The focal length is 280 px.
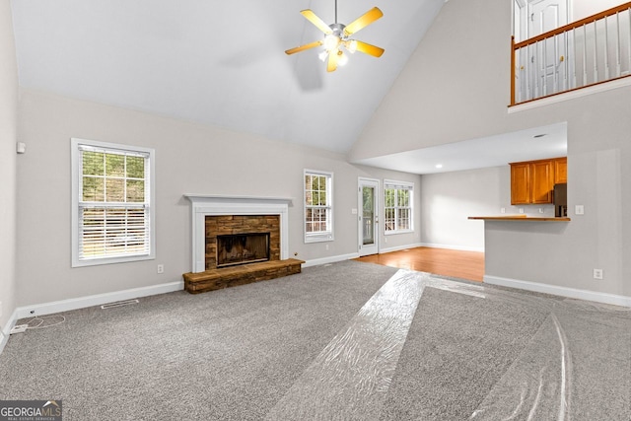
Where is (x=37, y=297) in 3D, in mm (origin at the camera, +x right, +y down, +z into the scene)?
(-3231, 1010, 3262)

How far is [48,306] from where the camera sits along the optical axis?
330 centimetres

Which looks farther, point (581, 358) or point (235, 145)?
point (235, 145)

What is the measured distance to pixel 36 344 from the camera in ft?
8.30

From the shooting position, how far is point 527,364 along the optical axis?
6.97 ft

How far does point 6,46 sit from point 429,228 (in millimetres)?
9513

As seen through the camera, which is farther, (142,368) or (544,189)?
(544,189)

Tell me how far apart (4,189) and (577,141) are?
21.3ft

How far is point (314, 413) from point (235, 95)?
14.2ft

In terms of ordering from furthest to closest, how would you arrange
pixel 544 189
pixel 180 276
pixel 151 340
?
pixel 544 189
pixel 180 276
pixel 151 340

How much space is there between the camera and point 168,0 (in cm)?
318

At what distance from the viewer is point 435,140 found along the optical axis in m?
5.17

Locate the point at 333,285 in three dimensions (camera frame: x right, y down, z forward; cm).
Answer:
(29, 120, 449)

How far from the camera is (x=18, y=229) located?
3145 millimetres

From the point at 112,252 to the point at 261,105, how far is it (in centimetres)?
316

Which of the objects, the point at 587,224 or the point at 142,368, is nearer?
the point at 142,368

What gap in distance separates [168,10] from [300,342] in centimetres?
391

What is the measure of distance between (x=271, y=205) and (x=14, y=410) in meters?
4.06

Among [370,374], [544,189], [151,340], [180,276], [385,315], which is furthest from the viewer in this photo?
[544,189]

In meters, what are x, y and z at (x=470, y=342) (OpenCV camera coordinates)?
(1.38, 1.18, 2.49)

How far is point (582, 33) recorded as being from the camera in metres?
4.31

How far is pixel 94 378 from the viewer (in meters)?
2.00

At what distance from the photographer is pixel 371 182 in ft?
24.8
